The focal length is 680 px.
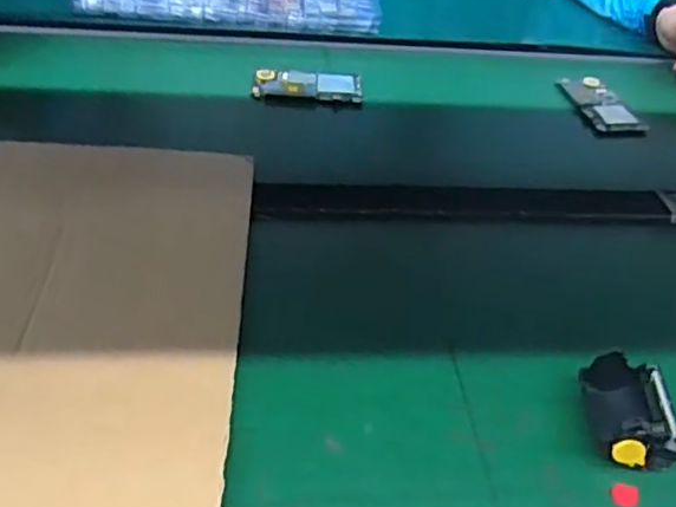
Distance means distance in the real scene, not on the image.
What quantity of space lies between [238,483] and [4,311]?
21.7cm

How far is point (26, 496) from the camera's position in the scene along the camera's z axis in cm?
38.7

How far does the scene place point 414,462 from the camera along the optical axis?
1.459 ft

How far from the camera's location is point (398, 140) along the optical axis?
80.9 cm

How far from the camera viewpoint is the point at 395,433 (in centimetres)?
46.0

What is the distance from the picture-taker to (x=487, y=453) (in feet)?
1.472

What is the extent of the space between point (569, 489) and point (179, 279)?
318mm

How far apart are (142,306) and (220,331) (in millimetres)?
63

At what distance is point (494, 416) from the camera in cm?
46.8

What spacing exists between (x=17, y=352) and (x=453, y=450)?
11.83 inches

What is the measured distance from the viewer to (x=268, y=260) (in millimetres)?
562

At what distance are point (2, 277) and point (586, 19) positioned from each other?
92.9 centimetres

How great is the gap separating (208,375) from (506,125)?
0.518m

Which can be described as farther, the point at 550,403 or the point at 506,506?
the point at 550,403

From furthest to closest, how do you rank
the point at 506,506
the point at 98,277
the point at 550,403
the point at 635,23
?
the point at 635,23
the point at 98,277
the point at 550,403
the point at 506,506

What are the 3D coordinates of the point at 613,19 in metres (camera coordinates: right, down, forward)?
(0.413, -0.350, 1.014)

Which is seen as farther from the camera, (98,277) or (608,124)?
(608,124)

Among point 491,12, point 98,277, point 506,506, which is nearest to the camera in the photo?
point 506,506

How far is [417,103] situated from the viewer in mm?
796

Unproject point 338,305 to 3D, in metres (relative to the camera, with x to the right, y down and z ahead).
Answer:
(0.000, 0.041, 0.540)

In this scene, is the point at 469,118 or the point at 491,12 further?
the point at 491,12

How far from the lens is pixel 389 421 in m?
0.465

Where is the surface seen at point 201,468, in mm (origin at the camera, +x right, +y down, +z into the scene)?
(-82, 129, 409)
